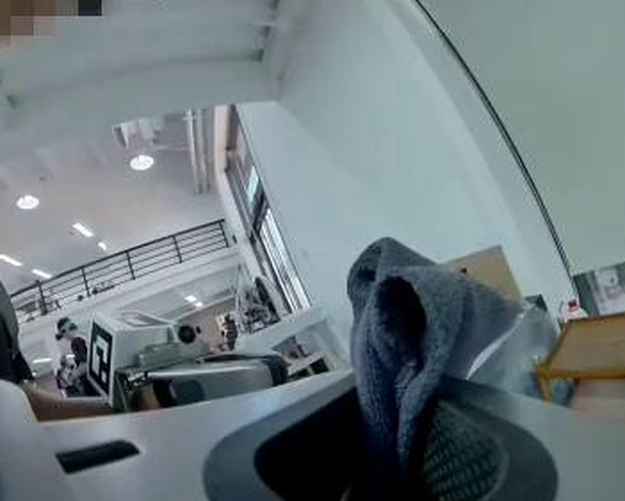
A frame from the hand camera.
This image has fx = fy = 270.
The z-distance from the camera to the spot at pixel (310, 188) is 210 cm.
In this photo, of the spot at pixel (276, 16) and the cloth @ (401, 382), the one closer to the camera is the cloth @ (401, 382).
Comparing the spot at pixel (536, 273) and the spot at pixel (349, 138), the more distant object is the spot at pixel (349, 138).
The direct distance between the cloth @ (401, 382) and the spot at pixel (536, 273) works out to 91 cm.
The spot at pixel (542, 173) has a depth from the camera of 72 cm.
